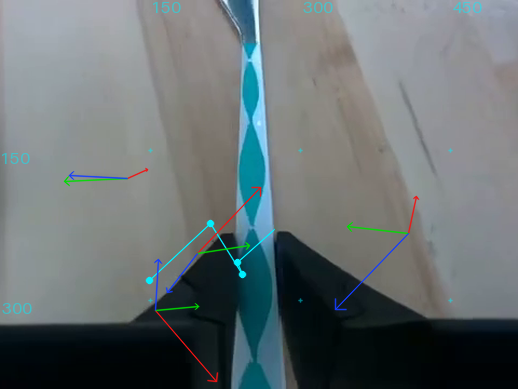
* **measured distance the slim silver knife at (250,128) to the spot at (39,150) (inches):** 3
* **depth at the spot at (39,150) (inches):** 4
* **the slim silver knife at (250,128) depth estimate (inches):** 4
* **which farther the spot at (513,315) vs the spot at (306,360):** spot at (513,315)
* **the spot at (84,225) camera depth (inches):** 4
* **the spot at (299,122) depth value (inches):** 4
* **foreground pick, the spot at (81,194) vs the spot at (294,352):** spot at (294,352)
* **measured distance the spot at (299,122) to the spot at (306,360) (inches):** 3
